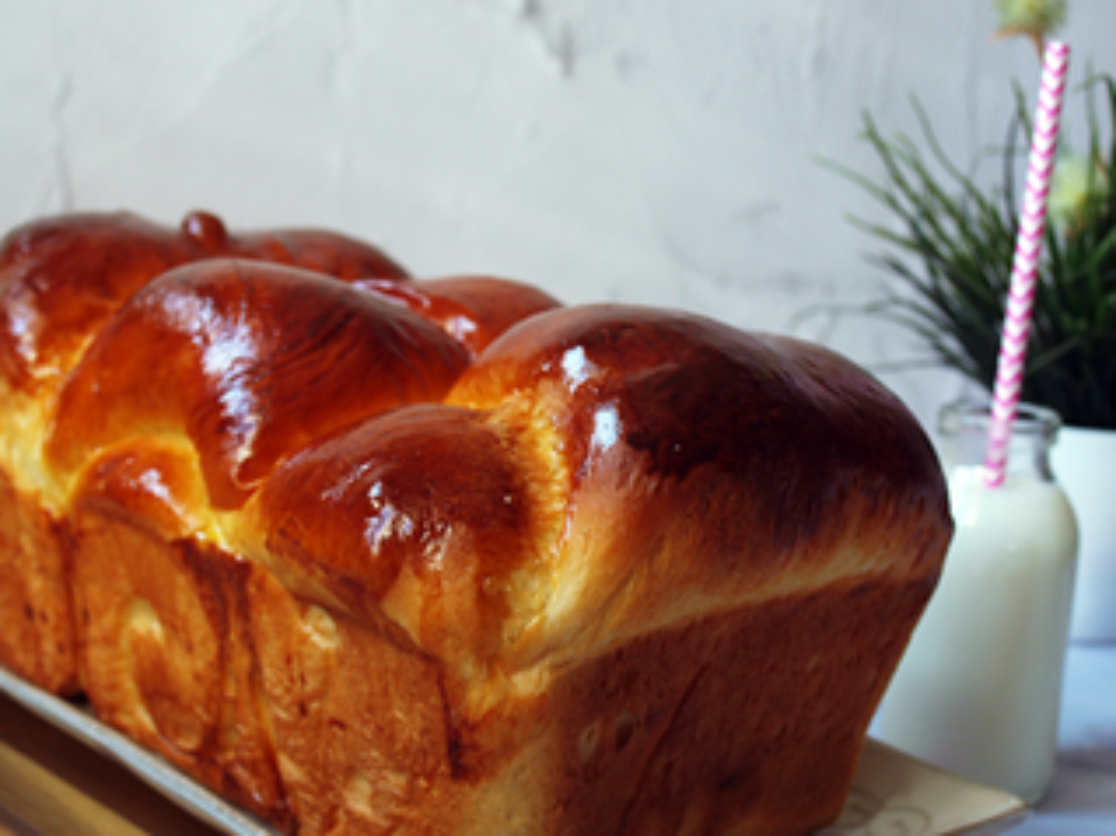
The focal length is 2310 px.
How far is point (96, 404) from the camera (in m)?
0.664
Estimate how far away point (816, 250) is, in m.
1.155
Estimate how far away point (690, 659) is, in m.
0.574
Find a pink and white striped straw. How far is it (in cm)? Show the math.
Position in the image: (1026, 267)
Edge pixels: (991, 487), (1058, 43)
Apparent size = sqrt((1058 - 991)^2 + (487 - 43)^2) = 449 px
Real size: about 13.2 cm
Distance = focal length * real size / apparent size = 2310 * 13.2 / 449 = 67.9 cm
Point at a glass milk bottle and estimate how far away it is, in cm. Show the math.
Position in the image: (991, 617)
Edge pixels: (974, 778), (1019, 407)
Apparent size = sqrt((1019 - 974)^2 + (778 - 407)^2) = 374 px
Real size: about 11.3 cm
Distance = focal length * real size / apparent size = 2310 * 11.3 / 374 = 69.8 cm
